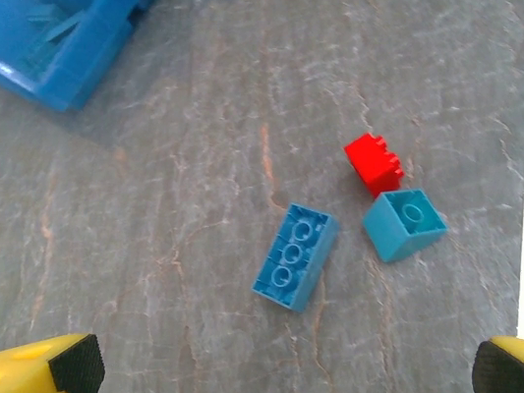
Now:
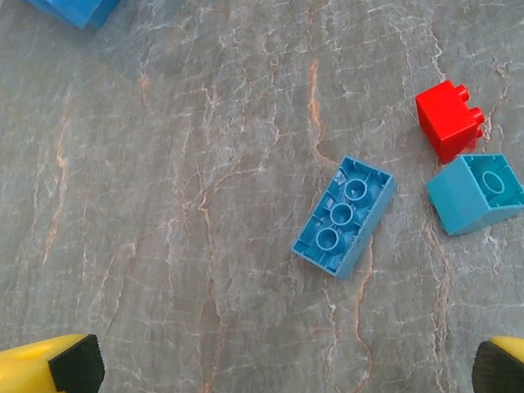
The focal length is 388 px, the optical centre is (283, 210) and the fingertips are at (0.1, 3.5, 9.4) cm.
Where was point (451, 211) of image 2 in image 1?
[382, 241]
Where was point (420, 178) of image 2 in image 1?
[359, 216]
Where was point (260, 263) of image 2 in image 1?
[228, 306]
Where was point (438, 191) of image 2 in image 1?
[371, 225]
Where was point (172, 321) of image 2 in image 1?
[152, 370]
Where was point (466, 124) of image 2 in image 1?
[385, 167]
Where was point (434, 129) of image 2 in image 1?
[360, 173]
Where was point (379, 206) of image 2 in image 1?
[323, 243]
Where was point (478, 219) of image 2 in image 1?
[405, 246]
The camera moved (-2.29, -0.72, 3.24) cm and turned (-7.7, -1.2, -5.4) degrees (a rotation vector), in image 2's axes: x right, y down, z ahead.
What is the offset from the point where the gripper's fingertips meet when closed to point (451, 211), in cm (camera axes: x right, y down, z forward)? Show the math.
In image 1: (382, 241)
Lens distortion: small
With the camera's turn undone = (382, 241) rotated by (7.7, 1.2, 5.4) degrees = (389, 198)
Shift in x = 389 − 451 = -62 px
Pixels from centre = 389 − 283 = 106 px
Depth = (focal length × move right − pixels from centre × move ahead) ÷ shift = (388 × (-2.29) − 106 × 3.24) ÷ (-62) = (-888.52 − 343.44) ÷ (-62) = -1231.96 ÷ (-62) = 19.9 cm
Right of the camera = (x − centre x) × depth ÷ focal length = (451 − 283) × 19.9 ÷ 388 = 8.6 cm
Down from the camera = (y − centre y) × depth ÷ focal length = (211 − 210) × 19.9 ÷ 388 = 0.1 cm
Offset = (right, down, depth) − fingertips = (8.6, 0.1, 19.9) − (0.1, 3.5, 9.4) = (8.5, -3.4, 10.5) cm
Between the fingers? no
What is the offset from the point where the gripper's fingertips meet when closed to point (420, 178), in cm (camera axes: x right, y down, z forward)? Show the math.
In image 1: (359, 216)
Lens distortion: small
With the camera's turn undone = (359, 216) rotated by (7.7, 1.2, 5.4) degrees = (369, 171)
Shift in x = 369 − 420 = -51 px
Pixels from centre = 369 − 283 = 86 px
Depth = (focal length × move right − pixels from centre × move ahead) ÷ shift = (388 × (-2.29) − 86 × 3.24) ÷ (-51) = (-888.52 − 278.64) ÷ (-51) = -1167.16 ÷ (-51) = 22.9 cm
Right of the camera = (x − centre x) × depth ÷ focal length = (420 − 283) × 22.9 ÷ 388 = 8.1 cm
Down from the camera = (y − centre y) × depth ÷ focal length = (178 − 210) × 22.9 ÷ 388 = -1.9 cm
Offset = (right, down, depth) − fingertips = (8.1, -1.9, 22.9) − (0.1, 3.5, 9.4) = (8.0, -5.4, 13.5) cm
Between the fingers? no
